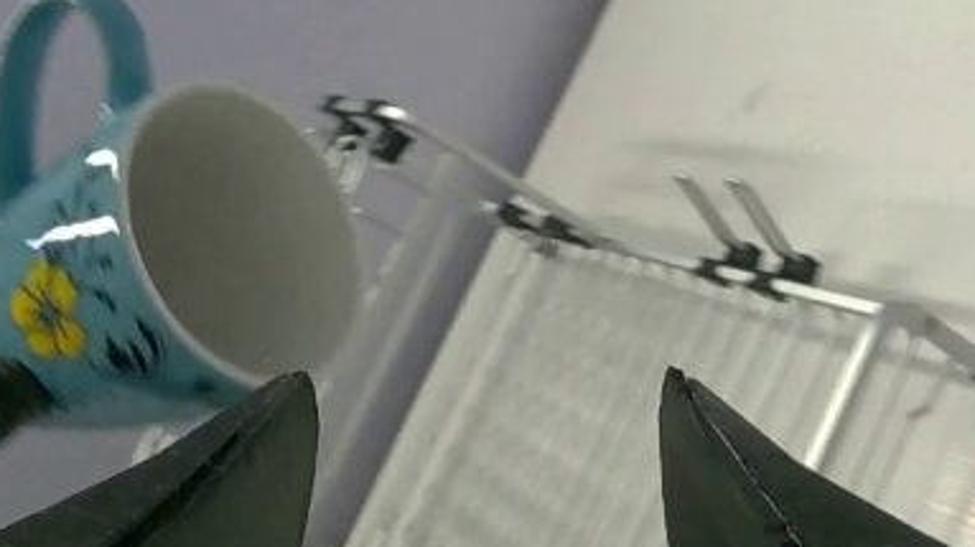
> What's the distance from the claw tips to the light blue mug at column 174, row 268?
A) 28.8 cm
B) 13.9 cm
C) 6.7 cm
B
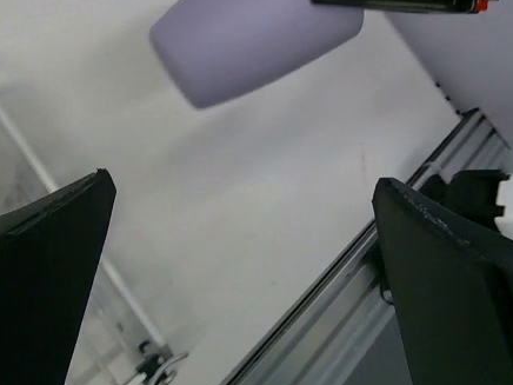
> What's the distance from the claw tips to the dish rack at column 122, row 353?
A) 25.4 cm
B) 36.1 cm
B
